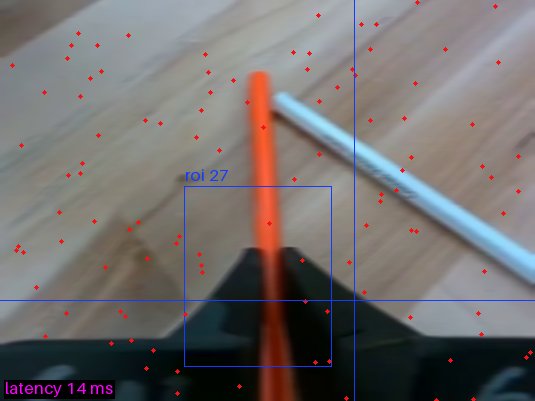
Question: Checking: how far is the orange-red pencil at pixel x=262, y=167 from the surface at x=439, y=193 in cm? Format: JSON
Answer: {"answer_cm": 5.7}

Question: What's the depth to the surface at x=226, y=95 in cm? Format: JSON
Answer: {"answer_cm": 13.2}

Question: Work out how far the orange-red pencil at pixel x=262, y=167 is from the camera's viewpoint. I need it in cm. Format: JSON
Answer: {"answer_cm": 11.7}

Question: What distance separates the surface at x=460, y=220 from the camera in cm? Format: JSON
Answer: {"answer_cm": 11.5}

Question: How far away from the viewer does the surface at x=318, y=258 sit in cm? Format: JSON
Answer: {"answer_cm": 11.2}

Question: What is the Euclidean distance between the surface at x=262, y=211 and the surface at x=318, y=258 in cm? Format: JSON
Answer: {"answer_cm": 2.2}

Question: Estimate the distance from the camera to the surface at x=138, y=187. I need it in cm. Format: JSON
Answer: {"answer_cm": 11.9}

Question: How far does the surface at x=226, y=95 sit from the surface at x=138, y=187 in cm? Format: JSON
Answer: {"answer_cm": 4.7}

